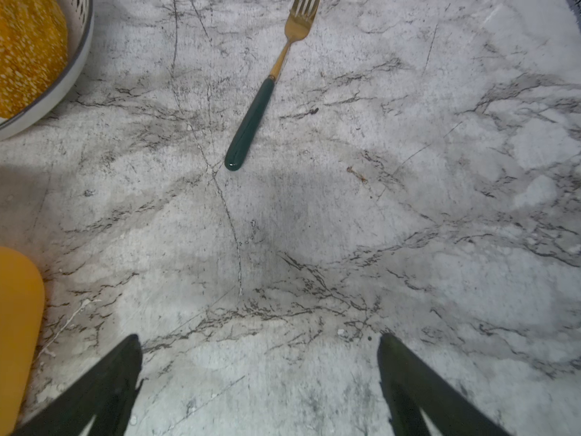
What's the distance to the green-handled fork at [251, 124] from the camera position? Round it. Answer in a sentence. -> From the lens, the green-handled fork at [251, 124] is about 20 cm away.
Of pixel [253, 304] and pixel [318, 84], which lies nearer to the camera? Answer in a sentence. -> Between pixel [253, 304] and pixel [318, 84], the one that comes first in depth is pixel [253, 304].
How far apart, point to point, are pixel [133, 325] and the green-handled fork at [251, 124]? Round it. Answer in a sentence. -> Going straight from pixel [133, 325] to the green-handled fork at [251, 124] covers 17 cm.
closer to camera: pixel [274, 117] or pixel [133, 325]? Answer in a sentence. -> Comparing pixel [274, 117] with pixel [133, 325], the nearer to the camera is pixel [133, 325].
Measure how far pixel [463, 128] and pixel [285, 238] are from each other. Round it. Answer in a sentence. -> As the crow flies, pixel [463, 128] to pixel [285, 238] is 18 cm.
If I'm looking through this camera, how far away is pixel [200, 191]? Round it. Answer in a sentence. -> From where the picture was taken, pixel [200, 191] is about 19 cm away.
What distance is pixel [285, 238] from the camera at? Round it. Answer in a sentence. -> In camera coordinates, pixel [285, 238] has a depth of 19 cm.
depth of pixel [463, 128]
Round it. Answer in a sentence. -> The scene depth at pixel [463, 128] is 23 cm.
